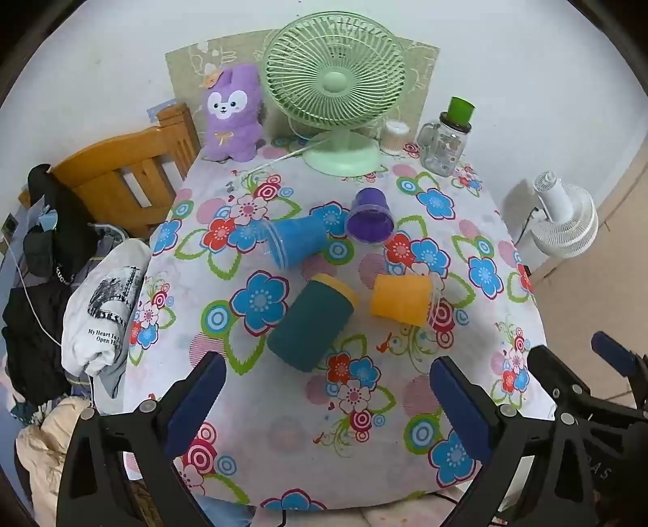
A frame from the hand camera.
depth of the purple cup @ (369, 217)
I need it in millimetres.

404 mm.

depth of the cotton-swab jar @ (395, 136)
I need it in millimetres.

479 mm.

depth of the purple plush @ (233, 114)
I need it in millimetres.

398 mm.

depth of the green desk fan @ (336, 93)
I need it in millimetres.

283 mm.

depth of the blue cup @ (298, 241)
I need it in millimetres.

318 mm.

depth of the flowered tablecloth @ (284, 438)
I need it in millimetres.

259 mm.

